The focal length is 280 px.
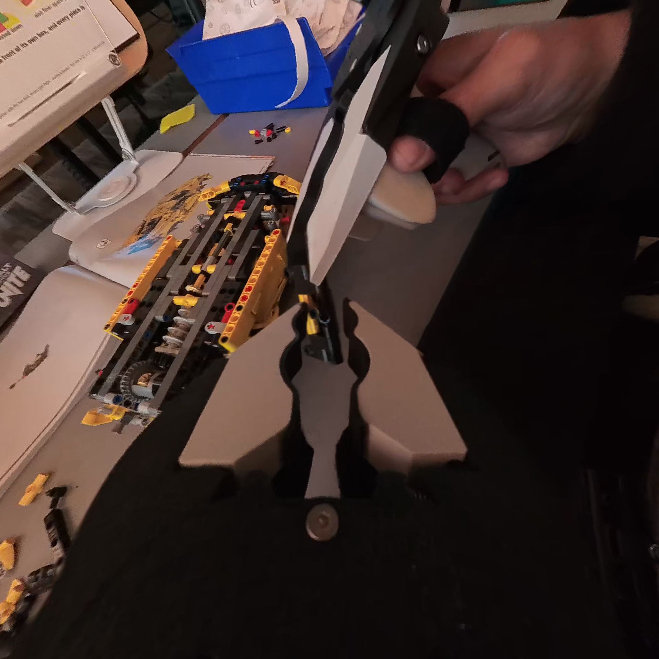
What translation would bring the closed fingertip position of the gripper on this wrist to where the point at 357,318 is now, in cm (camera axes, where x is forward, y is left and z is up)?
(-3.5, -1.2, -1.0)

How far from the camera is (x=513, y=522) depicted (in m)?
0.05

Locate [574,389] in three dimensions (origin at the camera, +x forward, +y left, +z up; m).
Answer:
(0.154, -0.136, -0.033)

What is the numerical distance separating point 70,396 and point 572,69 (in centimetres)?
44.6

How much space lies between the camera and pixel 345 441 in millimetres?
190

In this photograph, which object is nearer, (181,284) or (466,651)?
(466,651)

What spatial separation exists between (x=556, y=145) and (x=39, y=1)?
554 mm

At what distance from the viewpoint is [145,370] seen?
0.19 m

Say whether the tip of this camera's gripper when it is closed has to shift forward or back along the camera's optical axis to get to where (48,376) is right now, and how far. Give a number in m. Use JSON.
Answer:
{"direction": "forward", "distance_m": 0.145}

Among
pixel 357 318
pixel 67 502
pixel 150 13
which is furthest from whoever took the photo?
pixel 150 13

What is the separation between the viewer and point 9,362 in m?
0.33

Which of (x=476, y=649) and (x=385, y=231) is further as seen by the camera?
(x=385, y=231)

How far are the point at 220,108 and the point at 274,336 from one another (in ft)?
2.01

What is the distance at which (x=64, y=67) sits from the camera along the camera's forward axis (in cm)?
33.1

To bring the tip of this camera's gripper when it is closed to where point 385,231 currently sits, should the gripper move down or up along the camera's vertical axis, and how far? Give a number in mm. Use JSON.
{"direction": "up", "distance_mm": 82}

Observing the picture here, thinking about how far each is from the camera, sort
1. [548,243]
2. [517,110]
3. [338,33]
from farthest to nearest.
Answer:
[338,33]
[548,243]
[517,110]

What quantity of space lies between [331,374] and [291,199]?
0.17 meters

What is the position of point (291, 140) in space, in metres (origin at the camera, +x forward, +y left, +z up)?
(0.409, 0.056, 0.280)

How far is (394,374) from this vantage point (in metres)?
0.09

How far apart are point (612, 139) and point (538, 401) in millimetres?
155

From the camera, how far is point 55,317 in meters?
0.34

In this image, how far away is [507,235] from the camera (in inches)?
8.37

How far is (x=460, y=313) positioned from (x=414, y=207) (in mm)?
90

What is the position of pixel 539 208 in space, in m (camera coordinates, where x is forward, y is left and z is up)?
(0.216, -0.163, 0.094)

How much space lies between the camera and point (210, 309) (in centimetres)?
19.7

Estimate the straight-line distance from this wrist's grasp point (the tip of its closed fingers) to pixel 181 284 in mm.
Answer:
139

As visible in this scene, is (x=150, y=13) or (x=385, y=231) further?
(x=150, y=13)
